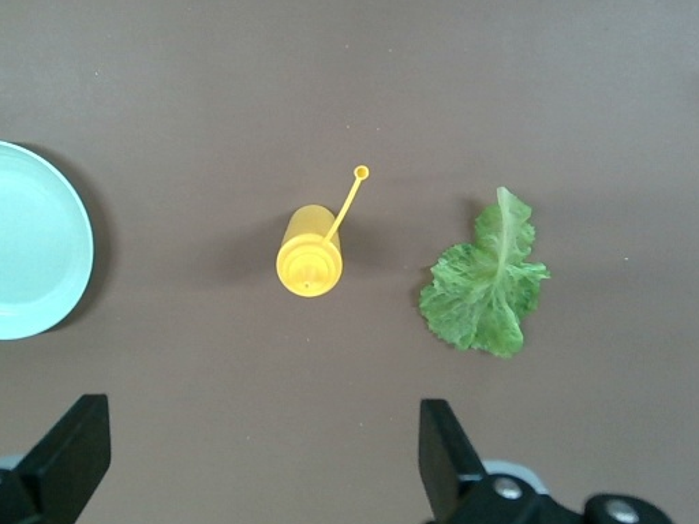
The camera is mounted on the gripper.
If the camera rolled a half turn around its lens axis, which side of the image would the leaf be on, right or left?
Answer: Left
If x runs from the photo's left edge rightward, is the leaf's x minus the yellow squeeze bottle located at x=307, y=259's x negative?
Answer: No
